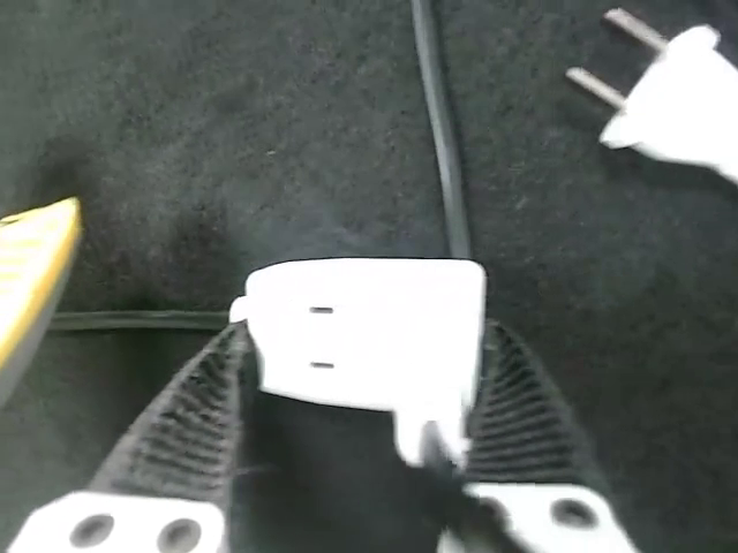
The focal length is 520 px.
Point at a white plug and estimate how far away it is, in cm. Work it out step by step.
Position in the image: (677, 118)
Edges: (644, 155), (677, 36)
Apparent size = sqrt((677 - 644)^2 + (155 - 36)^2) = 123 px
Physical size: about 2.5 cm
Distance from the camera = focal length * physical size / apparent size = 520 * 2.5 / 123 = 10.6 cm
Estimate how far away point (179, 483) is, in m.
0.082
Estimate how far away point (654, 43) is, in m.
0.108
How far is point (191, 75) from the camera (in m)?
0.129
